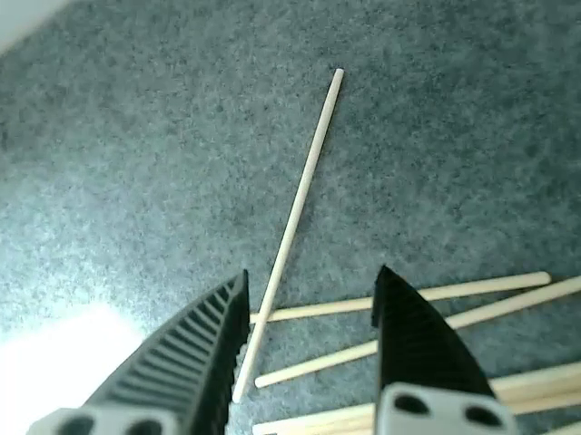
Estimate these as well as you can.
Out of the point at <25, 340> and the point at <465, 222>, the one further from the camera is the point at <25, 340>.
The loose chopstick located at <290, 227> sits 24 centimeters from the camera.
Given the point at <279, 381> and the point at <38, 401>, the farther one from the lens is the point at <38, 401>.
